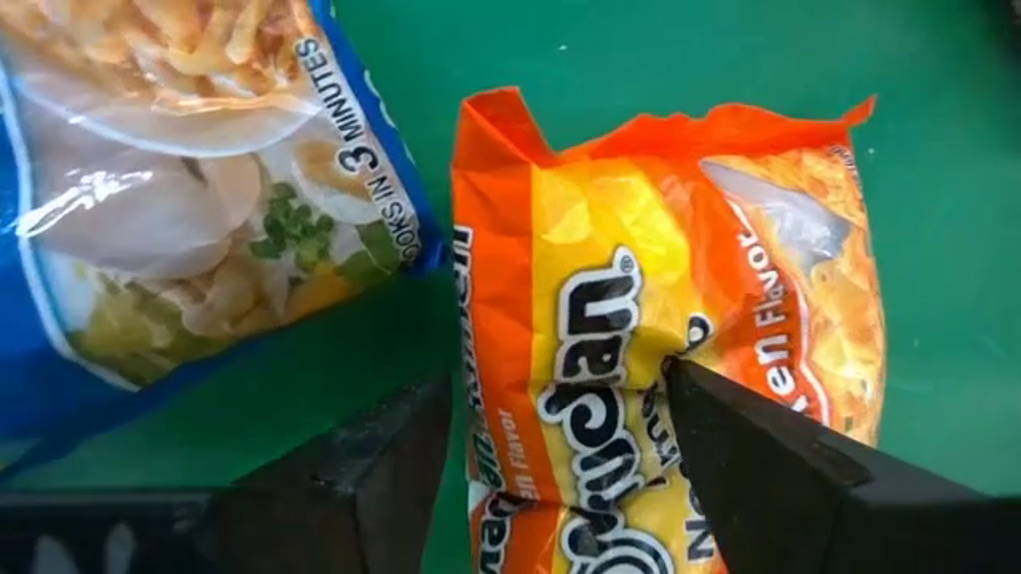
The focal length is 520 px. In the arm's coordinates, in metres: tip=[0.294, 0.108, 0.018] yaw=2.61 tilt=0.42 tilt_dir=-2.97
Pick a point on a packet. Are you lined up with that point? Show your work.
Packet: pixel (661, 241)
Going straight down, the gripper lands at: (562, 381)
Error right in the picture ≈ 0.010 m
Error up in the picture ≈ 0.029 m
Picture right, in the arm's axes = (cos(yaw), sin(yaw)) = (cos(2.61), sin(2.61)) = (-0.862, 0.507)
Picture up, in the arm's axes = (-sin(yaw), cos(yaw)) = (-0.507, -0.862)
Move = error right × picture right + error up × picture up = 0.010 × (-0.862, 0.507) + 0.029 × (-0.507, -0.862) = (-0.023, -0.020) m
Goal = tip + move = (0.294, 0.108) + (-0.023, -0.020) = (0.271, 0.088) m
Length of the move = √((-0.023)² + (-0.020)²) = 0.030 m
Lined up (within 0.02 m)? 0.030 ≥ 0.02, so no
